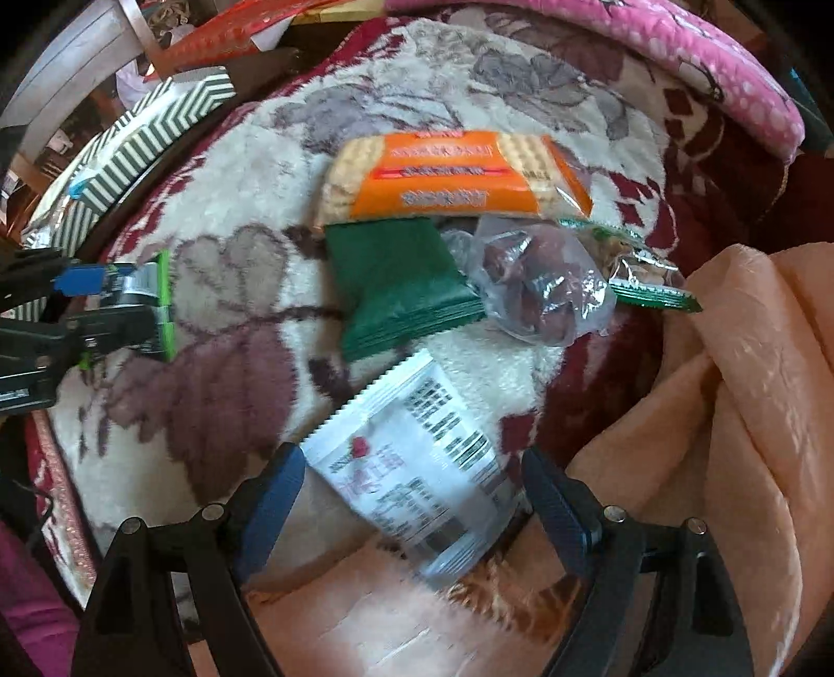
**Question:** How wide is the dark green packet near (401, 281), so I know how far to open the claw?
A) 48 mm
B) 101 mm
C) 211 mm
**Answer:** A)

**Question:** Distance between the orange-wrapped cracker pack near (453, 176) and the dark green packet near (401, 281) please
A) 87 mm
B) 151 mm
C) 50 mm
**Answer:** C)

